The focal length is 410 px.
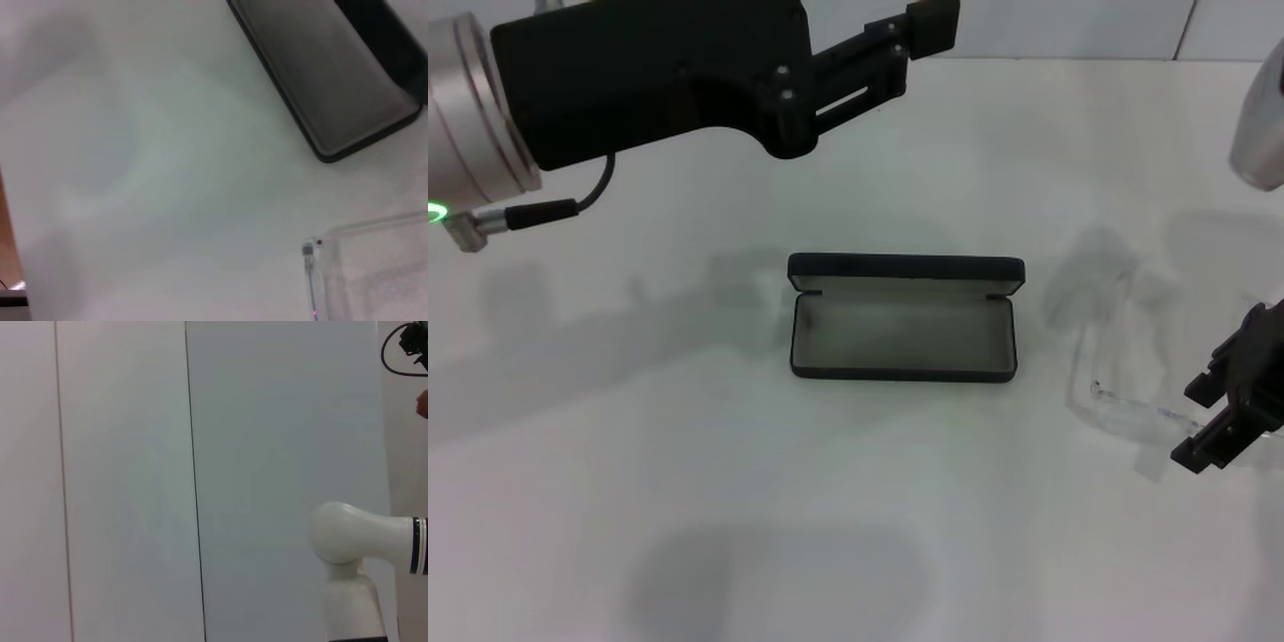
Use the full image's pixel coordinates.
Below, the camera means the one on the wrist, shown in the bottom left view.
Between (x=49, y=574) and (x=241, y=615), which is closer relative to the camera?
(x=49, y=574)

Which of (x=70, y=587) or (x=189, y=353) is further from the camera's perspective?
(x=189, y=353)

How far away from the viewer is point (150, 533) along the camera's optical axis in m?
0.741

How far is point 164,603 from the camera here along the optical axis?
2.478 feet

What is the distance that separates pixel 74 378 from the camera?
23.91 inches

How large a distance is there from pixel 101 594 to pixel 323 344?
0.630 meters

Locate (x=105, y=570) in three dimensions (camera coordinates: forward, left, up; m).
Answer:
(0.622, 0.158, -0.132)

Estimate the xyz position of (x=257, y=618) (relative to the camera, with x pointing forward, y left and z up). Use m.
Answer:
(0.843, -0.098, -0.279)

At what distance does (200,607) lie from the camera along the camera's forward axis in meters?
0.877

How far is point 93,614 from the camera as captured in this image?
58.9 centimetres

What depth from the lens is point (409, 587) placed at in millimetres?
1456

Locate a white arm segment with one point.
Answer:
(361, 542)

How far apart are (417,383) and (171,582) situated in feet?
4.280

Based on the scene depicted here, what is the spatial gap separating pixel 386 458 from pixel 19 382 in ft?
2.062

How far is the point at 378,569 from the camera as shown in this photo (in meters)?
0.764

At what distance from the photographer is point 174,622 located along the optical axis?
2.552 feet

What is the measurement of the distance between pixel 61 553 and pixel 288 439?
1.633 ft

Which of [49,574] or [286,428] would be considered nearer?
[49,574]
